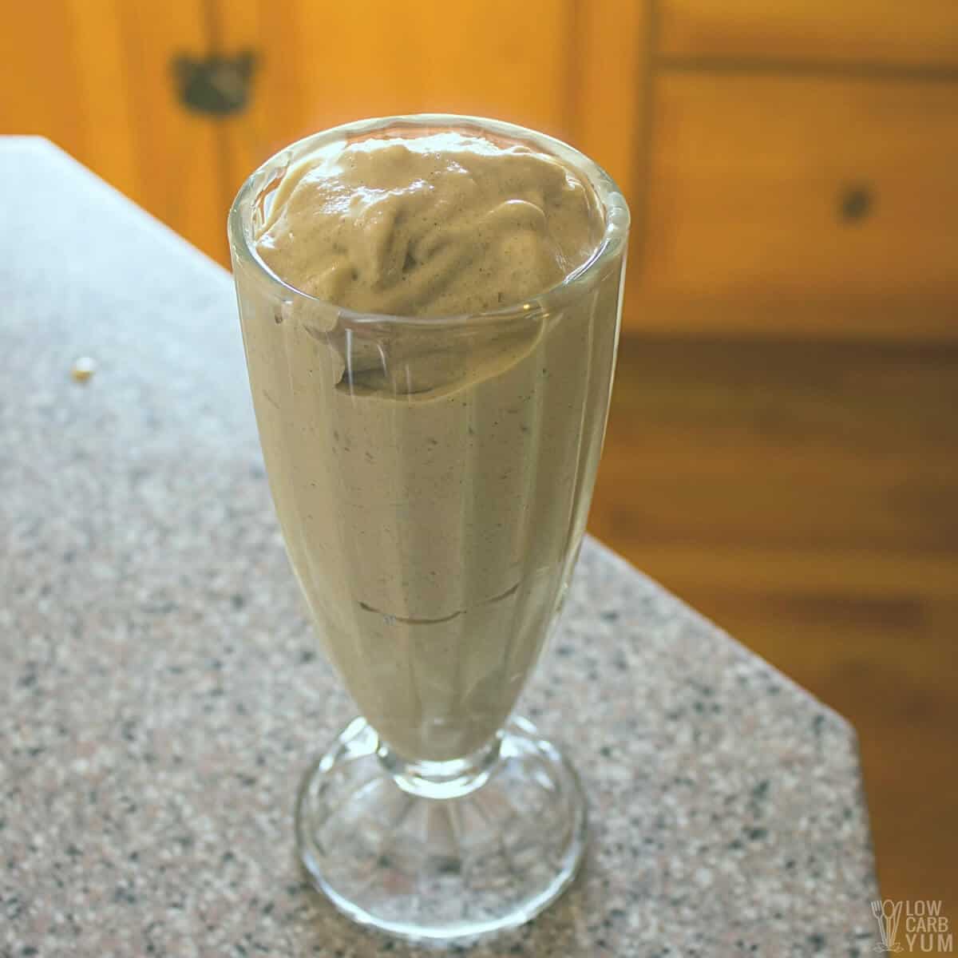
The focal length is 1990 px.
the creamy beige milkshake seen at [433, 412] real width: 7.6 centimetres
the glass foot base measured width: 7.5 centimetres
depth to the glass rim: 47.5 centimetres
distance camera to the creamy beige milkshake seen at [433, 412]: 41.7 centimetres
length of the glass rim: 8.9 centimetres
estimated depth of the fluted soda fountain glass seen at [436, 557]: 44.7 centimetres
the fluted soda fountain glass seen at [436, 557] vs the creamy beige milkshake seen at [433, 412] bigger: The fluted soda fountain glass
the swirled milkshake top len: 7.3 centimetres
